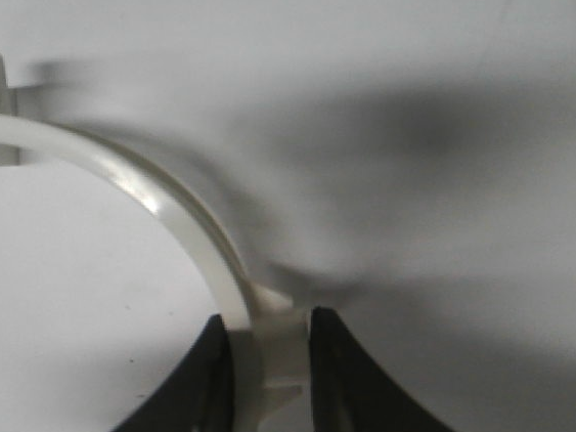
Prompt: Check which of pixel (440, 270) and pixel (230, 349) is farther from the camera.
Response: Pixel (440, 270)

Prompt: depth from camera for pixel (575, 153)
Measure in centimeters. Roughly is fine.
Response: Roughly 13 centimeters

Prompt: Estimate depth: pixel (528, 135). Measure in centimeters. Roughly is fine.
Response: Roughly 13 centimeters

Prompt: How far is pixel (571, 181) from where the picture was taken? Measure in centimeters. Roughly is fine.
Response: Roughly 13 centimeters

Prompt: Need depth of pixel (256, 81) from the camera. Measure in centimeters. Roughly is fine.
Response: Roughly 13 centimeters

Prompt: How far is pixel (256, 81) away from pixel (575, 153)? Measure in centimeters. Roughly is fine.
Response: Roughly 8 centimeters

